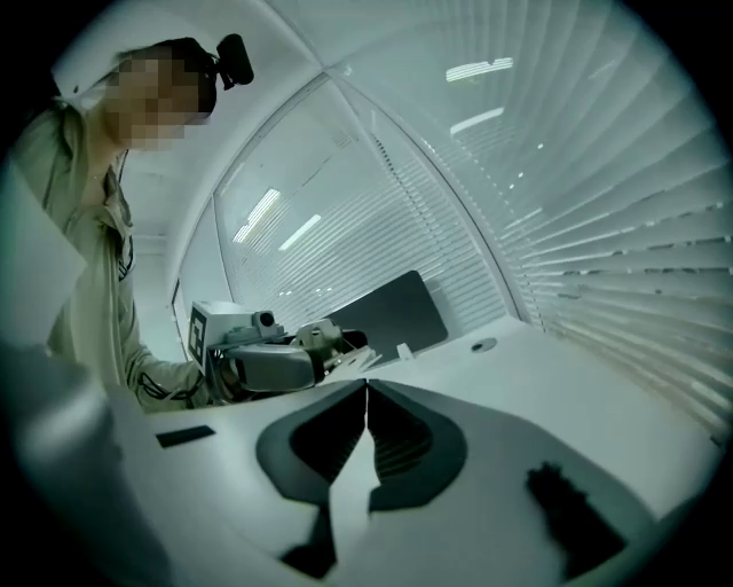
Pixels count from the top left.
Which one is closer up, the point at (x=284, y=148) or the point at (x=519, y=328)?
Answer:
the point at (x=519, y=328)
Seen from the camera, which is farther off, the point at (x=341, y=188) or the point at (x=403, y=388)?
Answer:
the point at (x=341, y=188)
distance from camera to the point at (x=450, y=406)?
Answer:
2.6 inches
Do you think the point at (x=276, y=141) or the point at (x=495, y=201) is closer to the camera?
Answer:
the point at (x=495, y=201)
